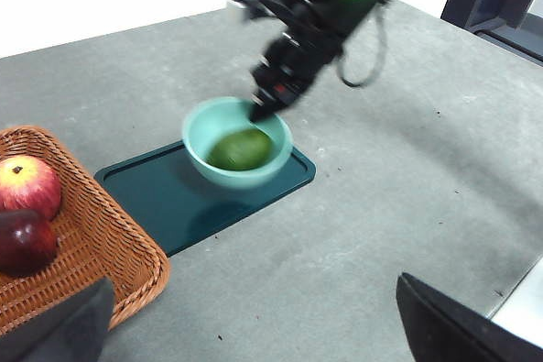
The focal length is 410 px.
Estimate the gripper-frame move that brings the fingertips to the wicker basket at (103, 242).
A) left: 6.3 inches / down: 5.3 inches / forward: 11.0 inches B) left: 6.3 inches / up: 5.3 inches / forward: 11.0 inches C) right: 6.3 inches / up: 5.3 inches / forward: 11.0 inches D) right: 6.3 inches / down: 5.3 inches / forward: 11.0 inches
A) left: 6.3 inches / down: 5.3 inches / forward: 11.0 inches
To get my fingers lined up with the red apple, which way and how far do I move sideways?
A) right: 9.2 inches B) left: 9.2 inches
B) left: 9.2 inches
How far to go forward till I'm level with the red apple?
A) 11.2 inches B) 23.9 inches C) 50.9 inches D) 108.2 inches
A) 11.2 inches
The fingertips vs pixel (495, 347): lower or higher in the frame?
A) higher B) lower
A) higher
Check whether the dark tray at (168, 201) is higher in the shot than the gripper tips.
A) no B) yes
B) yes
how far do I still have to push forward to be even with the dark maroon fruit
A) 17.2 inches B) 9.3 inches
B) 9.3 inches
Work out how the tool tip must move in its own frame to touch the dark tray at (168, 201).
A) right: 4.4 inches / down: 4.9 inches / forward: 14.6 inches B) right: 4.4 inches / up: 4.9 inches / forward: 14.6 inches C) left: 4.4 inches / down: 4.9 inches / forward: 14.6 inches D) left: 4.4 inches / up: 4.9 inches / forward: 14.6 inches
C) left: 4.4 inches / down: 4.9 inches / forward: 14.6 inches
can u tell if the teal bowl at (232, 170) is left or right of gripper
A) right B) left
B) left
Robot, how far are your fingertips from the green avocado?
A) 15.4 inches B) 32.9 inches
A) 15.4 inches
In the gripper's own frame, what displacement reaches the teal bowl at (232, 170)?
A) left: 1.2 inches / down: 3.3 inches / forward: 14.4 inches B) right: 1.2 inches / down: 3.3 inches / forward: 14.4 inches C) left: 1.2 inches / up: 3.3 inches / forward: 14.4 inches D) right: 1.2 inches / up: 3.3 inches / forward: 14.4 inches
A) left: 1.2 inches / down: 3.3 inches / forward: 14.4 inches
